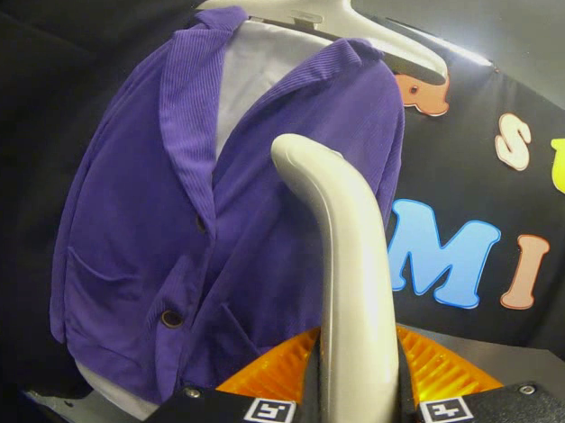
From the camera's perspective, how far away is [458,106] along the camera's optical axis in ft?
2.64

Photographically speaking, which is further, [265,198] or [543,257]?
[543,257]

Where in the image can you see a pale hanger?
(349, 22)

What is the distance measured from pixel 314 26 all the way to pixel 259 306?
0.38 meters

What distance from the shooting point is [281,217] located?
0.28 meters

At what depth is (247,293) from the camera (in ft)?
0.90

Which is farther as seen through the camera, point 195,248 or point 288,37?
point 288,37

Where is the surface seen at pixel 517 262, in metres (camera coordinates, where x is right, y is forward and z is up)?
(0.737, 0.716, -0.204)

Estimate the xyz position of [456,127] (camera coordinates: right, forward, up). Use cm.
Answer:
(54.8, 79.7, 31.7)

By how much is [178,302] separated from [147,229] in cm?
9.0

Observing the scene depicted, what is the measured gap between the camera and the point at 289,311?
0.28m

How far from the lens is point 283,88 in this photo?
10.35 inches

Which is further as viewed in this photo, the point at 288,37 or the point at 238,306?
the point at 288,37

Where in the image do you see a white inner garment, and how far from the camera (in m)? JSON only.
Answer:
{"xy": [259, 68], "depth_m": 0.308}

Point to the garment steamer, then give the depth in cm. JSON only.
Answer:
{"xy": [349, 260], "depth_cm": 12.7}

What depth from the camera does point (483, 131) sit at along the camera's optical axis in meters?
0.79

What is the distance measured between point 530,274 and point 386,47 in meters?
0.93

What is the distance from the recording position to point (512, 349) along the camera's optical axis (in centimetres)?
46.4

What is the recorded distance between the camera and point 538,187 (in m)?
0.73

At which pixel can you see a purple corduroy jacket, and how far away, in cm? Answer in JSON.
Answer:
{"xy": [151, 225], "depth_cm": 28.7}

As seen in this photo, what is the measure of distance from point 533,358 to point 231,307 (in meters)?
0.69
